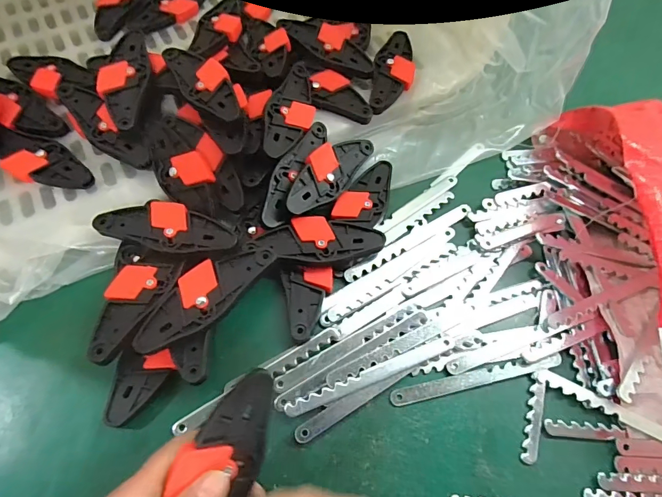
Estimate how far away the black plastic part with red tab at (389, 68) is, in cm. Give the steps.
Edges: (396, 31), (387, 109)
Real size ≈ 8.9 cm
Apparent size = sqrt((396 - 387)^2 + (109 - 31)^2) = 79 px
Focal length ≈ 410 px
Depth = focal length * real size / apparent size = 410 * 8.9 / 79 = 46.2 cm
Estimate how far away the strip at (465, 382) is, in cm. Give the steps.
Edges: (389, 400), (560, 356)
Real size ≈ 14.8 cm
Apparent size = sqrt((560 - 389)^2 + (400 - 356)^2) = 177 px
Depth = focal length * real size / apparent size = 410 * 14.8 / 177 = 34.3 cm
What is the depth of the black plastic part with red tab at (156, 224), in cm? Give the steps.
Edges: (97, 215), (237, 243)
Real size ≈ 12.4 cm
Apparent size = sqrt((237 - 97)^2 + (243 - 215)^2) = 143 px
Depth = focal length * real size / apparent size = 410 * 12.4 / 143 = 35.6 cm
